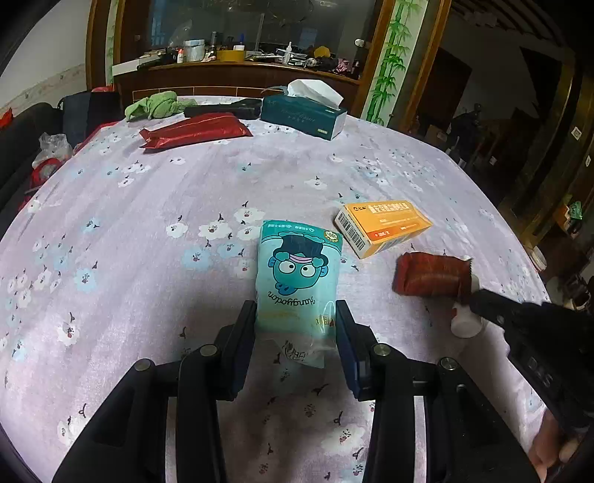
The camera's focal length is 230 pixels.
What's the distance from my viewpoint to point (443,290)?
The camera is 6.3 inches from point (443,290).
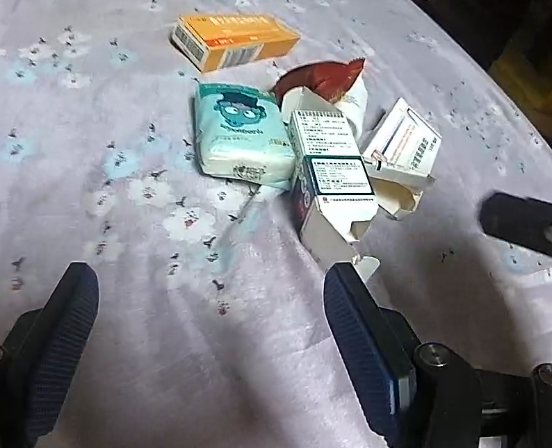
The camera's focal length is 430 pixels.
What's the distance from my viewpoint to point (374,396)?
The camera is 3.3 inches from point (374,396).
